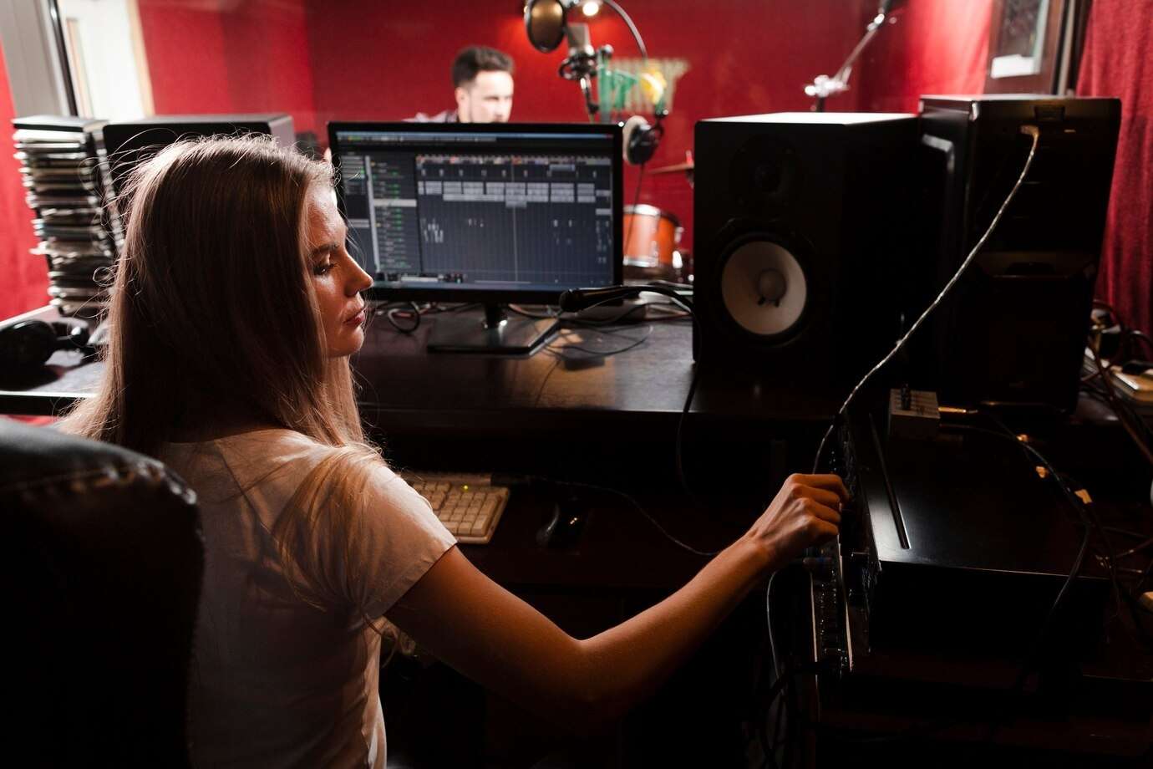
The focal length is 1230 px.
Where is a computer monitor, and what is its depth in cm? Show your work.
Position in the image: (481, 219)
Endpoints: (340, 203), (619, 236)
Apparent size = sqrt((619 - 340)**2 + (236 - 203)**2) = 281 px
Actual size ~ 47.3 cm
Distance from the camera = focal length * actual size / apparent size = 1230 * 47.3 / 281 = 207.0 cm
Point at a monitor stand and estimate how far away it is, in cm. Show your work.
Position in the image: (489, 332)
Endpoints: (429, 333), (555, 331)
Apparent size = sqrt((555 - 429)**2 + (333 - 331)**2) = 126 px
Actual size ~ 21.9 cm
Distance from the camera = focal length * actual size / apparent size = 1230 * 21.9 / 126 = 213.8 cm
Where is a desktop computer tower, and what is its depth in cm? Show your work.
Position in the image: (1023, 252)
Endpoints: (1000, 404), (1025, 94)
Apparent size = sqrt((1025 - 1000)**2 + (404 - 94)**2) = 311 px
Actual size ~ 43.6 cm
Distance from the camera = focal length * actual size / apparent size = 1230 * 43.6 / 311 = 172.4 cm
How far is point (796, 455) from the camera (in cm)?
195.9
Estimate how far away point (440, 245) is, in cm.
210.3
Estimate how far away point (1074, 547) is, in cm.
138.6
